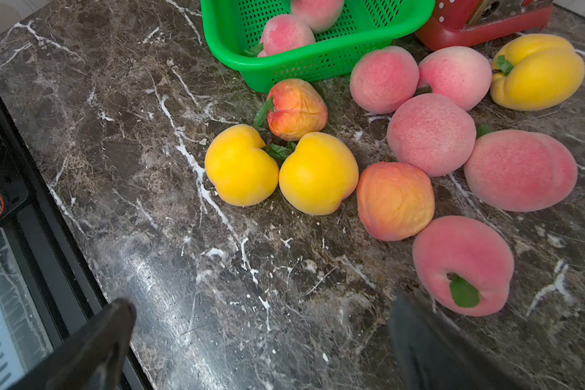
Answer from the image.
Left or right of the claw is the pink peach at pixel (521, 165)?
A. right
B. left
A
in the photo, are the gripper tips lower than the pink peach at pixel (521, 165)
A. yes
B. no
A
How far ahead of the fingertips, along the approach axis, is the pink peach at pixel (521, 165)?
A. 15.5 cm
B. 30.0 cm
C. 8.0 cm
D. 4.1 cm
A
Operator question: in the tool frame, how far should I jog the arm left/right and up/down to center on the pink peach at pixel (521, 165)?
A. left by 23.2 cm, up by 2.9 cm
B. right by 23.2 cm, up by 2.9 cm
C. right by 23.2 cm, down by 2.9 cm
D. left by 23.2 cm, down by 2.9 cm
C
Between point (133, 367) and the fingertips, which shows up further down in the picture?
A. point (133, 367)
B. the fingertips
A
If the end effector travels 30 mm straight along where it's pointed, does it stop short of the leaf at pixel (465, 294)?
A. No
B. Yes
B
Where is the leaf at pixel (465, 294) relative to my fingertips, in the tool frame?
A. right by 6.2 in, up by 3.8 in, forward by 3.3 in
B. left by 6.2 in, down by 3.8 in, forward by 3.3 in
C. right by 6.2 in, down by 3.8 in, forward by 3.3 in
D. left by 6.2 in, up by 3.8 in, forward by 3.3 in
C
